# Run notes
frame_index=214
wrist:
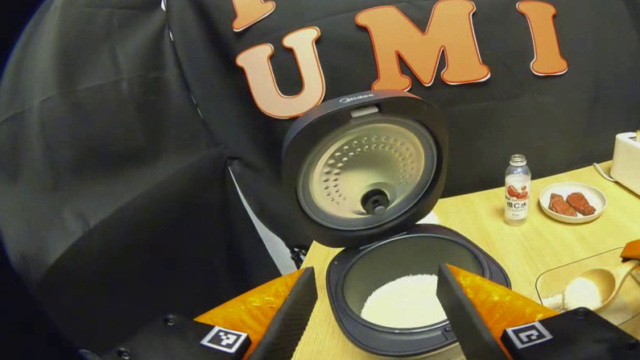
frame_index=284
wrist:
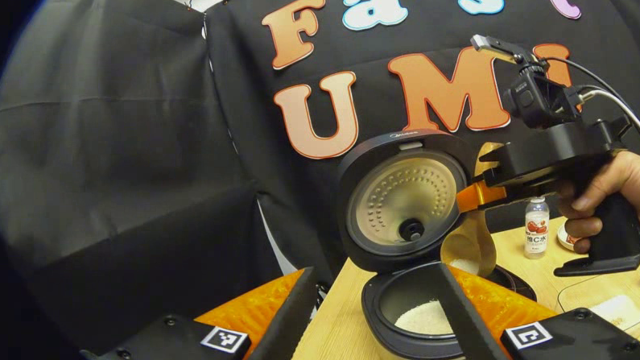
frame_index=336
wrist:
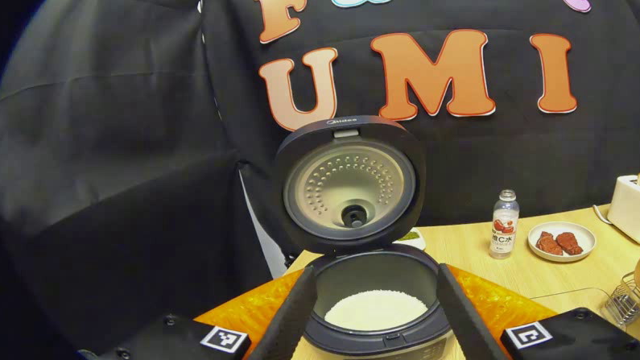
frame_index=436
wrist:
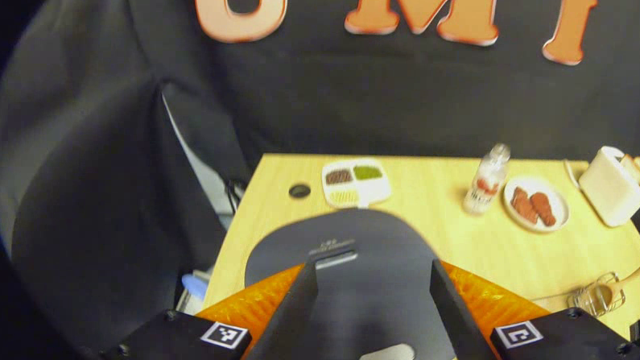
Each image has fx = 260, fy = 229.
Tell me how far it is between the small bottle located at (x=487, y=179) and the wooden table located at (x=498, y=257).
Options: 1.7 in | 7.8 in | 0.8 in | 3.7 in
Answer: 7.8 in
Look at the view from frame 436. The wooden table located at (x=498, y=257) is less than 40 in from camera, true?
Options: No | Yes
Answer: Yes
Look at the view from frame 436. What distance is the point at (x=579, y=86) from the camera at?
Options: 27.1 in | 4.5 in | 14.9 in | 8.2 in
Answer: 14.9 in
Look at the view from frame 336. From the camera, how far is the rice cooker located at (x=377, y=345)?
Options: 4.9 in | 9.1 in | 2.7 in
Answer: 9.1 in
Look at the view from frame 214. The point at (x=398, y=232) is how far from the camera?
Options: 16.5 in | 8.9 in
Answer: 16.5 in
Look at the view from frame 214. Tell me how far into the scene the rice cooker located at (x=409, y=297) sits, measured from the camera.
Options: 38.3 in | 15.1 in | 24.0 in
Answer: 15.1 in
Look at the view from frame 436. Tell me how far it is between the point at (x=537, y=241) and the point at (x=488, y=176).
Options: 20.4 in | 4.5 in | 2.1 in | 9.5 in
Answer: 9.5 in
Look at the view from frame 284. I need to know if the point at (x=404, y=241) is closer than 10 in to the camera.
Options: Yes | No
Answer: No
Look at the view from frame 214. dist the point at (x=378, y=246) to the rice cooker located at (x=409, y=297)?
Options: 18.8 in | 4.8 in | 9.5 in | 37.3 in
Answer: 4.8 in
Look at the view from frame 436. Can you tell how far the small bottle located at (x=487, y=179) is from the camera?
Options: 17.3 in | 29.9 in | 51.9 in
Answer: 17.3 in
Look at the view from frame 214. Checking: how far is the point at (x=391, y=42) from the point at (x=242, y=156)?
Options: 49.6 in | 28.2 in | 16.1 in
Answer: 28.2 in
